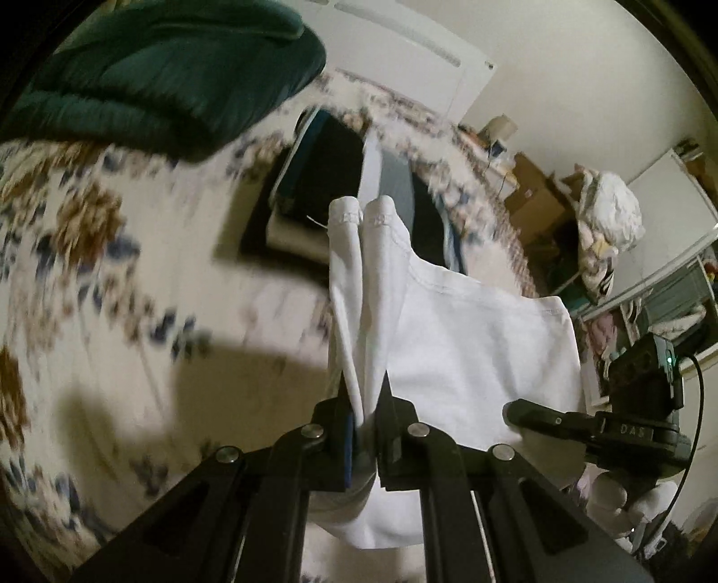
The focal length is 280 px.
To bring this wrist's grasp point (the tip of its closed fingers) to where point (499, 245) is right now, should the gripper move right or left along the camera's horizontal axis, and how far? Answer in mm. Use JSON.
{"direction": "right", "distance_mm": 394}

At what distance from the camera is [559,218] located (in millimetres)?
1475

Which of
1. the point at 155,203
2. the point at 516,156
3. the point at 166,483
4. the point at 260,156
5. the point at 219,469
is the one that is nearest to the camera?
the point at 219,469

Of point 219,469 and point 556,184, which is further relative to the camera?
point 556,184

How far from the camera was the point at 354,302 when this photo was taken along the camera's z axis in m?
0.118

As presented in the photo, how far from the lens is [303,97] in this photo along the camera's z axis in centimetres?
61.3

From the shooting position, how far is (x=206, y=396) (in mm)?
257

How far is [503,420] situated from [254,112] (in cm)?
57.5

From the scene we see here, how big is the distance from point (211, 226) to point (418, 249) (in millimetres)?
288

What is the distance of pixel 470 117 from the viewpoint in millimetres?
1276

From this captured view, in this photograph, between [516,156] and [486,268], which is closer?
[486,268]

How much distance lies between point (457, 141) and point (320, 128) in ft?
3.333

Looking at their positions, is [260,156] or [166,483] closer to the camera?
[166,483]

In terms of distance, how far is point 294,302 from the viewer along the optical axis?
0.357 meters

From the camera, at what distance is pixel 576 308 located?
174.0cm

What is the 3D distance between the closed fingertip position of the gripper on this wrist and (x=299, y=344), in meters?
0.220

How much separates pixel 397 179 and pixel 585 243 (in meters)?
1.513

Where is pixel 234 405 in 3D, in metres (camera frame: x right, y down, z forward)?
(-0.139, 0.112, 0.269)

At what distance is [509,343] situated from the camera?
18.8 centimetres

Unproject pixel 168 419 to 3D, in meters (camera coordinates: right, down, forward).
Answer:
(-0.206, 0.124, 0.224)

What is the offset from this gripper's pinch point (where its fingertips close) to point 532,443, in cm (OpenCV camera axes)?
(13.9, 7.6, 3.6)

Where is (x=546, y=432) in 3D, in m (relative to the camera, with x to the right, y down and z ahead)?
(0.150, 0.103, 0.164)

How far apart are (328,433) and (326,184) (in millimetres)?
256

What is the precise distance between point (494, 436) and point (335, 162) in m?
0.317

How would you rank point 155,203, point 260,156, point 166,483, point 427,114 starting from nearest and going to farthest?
point 166,483 → point 155,203 → point 260,156 → point 427,114

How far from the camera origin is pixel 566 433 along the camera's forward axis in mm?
154

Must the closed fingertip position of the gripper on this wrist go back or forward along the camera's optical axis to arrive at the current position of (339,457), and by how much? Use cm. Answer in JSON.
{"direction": "back", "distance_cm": 5.6}
